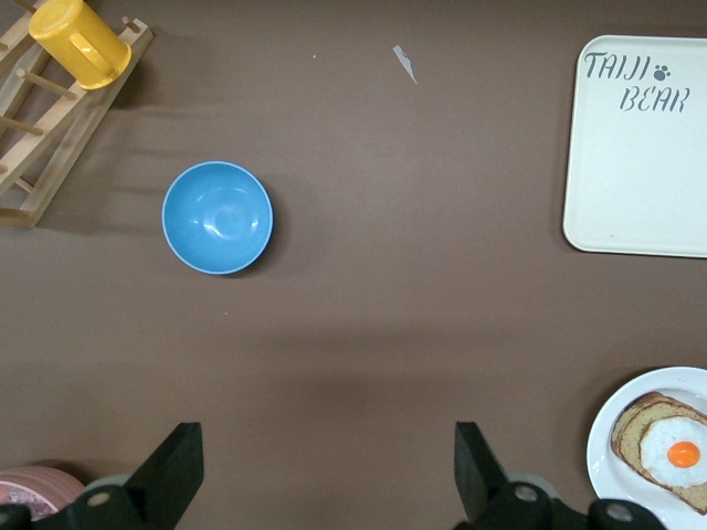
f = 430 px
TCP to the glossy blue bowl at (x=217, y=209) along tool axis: 0.396 m
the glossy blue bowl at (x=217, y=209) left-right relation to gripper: left
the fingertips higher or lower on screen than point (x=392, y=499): higher
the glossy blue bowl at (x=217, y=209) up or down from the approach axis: up
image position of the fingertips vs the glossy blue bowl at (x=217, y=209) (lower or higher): lower
